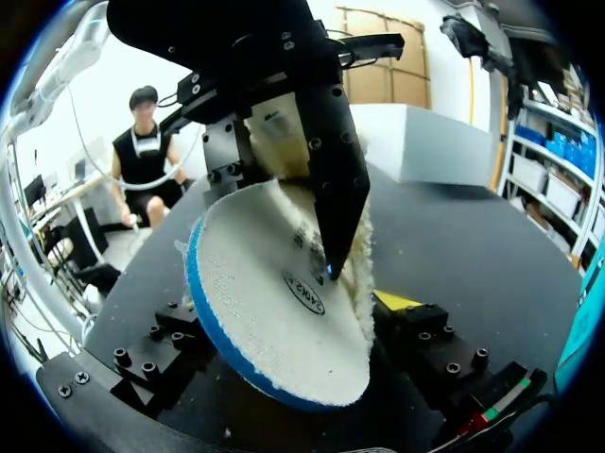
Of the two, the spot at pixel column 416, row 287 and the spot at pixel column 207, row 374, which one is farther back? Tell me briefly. My answer is the spot at pixel column 416, row 287.
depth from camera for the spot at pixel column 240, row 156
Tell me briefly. Maybe 11.3 cm.
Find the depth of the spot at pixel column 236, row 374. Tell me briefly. Roughly 8.2 cm.
